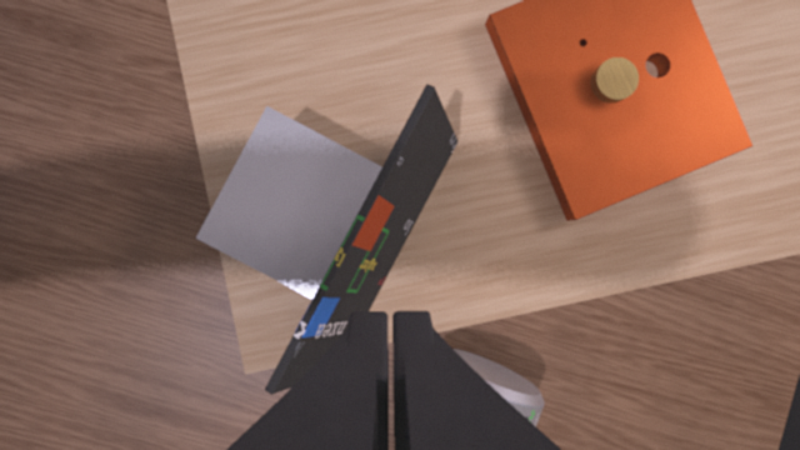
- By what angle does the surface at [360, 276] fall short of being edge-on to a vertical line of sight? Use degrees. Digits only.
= 18
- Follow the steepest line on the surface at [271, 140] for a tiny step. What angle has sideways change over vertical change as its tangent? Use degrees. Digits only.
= 90
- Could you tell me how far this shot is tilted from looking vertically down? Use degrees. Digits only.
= 1
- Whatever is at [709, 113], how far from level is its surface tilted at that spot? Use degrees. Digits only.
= 0
